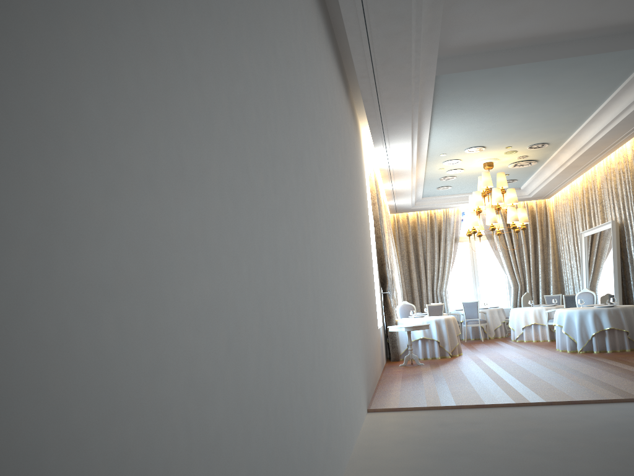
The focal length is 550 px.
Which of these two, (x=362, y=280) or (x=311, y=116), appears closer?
(x=311, y=116)

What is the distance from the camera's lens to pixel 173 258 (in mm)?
1504

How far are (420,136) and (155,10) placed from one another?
9.11m

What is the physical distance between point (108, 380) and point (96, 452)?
0.46ft

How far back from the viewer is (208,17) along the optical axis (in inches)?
78.4

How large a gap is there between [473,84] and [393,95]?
4.52 ft

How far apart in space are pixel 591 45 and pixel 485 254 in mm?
17333

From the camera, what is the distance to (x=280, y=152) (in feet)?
9.88

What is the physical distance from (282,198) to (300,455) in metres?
1.34

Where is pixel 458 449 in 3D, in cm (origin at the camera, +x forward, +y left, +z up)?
(470, -121, -181)

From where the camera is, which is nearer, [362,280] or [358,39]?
[358,39]

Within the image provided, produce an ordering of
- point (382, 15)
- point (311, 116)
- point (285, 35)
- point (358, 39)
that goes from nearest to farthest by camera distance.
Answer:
1. point (285, 35)
2. point (311, 116)
3. point (382, 15)
4. point (358, 39)

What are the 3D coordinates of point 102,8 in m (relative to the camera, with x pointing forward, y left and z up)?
(1.25, 0.49, 0.52)

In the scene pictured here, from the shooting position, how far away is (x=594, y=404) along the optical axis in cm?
609

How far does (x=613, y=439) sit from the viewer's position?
15.3ft

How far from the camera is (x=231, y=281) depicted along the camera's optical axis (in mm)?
1980

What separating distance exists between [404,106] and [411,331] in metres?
5.25

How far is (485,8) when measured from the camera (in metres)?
6.42

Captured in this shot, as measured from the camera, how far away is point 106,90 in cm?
123

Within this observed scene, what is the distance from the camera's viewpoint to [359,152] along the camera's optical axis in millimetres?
9228

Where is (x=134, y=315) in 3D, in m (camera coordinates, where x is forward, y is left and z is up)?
(1.26, 0.42, -0.18)

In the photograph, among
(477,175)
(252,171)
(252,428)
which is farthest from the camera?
(477,175)
